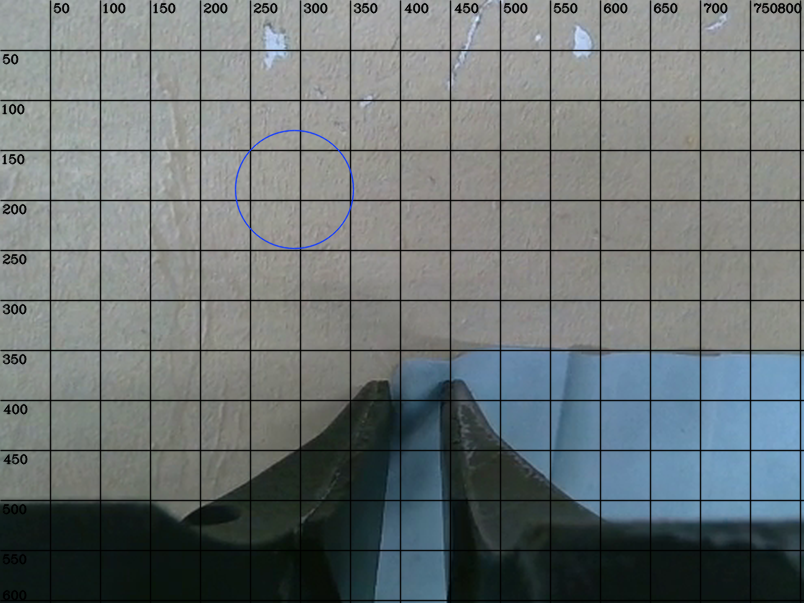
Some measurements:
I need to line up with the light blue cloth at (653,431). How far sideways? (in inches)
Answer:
right by 2.5
